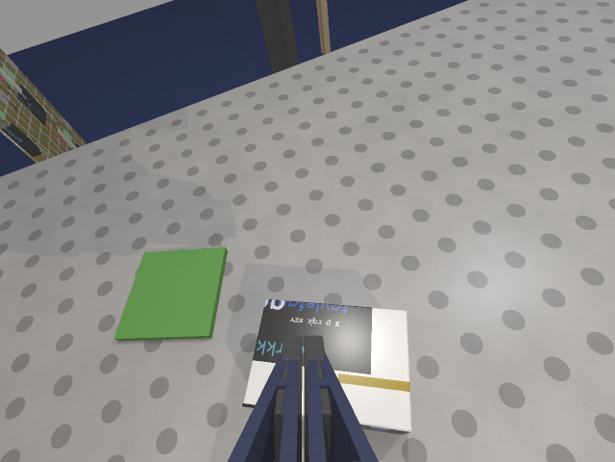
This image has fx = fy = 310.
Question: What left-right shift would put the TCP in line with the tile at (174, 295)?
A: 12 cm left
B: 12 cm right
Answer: A

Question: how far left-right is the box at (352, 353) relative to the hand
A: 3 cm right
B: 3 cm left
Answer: A

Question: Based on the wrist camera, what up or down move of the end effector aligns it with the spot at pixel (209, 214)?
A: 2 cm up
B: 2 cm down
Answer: A

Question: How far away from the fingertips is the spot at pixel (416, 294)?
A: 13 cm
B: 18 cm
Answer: B

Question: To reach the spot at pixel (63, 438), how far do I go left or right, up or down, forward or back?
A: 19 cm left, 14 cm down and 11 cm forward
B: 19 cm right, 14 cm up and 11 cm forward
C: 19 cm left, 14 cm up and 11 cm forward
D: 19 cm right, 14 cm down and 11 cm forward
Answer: A

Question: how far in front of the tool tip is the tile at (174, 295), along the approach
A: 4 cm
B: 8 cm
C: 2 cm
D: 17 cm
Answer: D

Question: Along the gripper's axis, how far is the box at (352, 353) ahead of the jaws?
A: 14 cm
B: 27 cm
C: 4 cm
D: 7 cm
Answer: D

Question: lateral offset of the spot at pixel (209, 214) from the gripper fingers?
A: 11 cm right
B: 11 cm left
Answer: B

